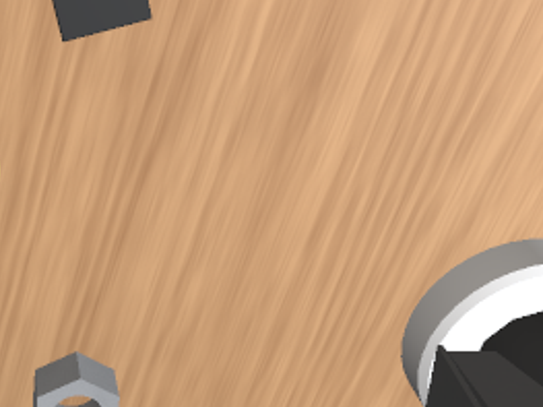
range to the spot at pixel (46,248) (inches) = 14.0
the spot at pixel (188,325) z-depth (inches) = 15.4
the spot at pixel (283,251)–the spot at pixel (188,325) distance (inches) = 1.9
